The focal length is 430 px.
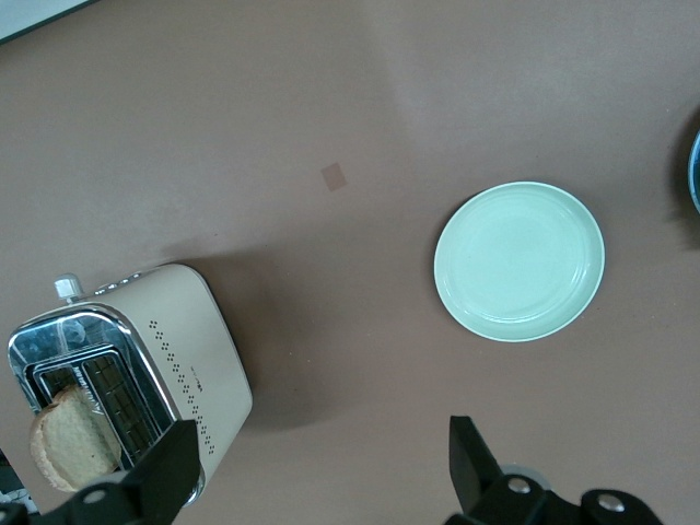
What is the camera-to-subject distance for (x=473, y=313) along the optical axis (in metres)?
0.541

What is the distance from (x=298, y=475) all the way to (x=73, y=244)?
1.549 ft

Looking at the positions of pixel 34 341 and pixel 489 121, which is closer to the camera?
pixel 34 341

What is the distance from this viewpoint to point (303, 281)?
56.7 centimetres

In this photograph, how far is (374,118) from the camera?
50.4 cm

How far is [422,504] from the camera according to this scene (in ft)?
2.097

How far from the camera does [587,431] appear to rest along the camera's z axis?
0.577 m

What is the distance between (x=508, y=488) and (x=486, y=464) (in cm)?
1.3

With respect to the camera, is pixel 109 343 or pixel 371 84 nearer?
pixel 109 343

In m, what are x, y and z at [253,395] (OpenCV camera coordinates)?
(-0.148, 0.188, 0.622)

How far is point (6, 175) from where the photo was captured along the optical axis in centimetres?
57.6

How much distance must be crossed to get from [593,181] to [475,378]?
0.291 m

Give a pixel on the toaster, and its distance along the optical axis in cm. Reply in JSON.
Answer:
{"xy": [164, 349], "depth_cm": 44.4}

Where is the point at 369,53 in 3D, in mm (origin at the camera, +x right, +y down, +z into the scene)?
(18, -247, 487)

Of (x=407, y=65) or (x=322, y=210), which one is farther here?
(x=322, y=210)

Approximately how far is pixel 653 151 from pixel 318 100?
39.1 centimetres

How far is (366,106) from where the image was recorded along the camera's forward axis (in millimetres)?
502

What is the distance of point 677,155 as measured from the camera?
1.568 ft
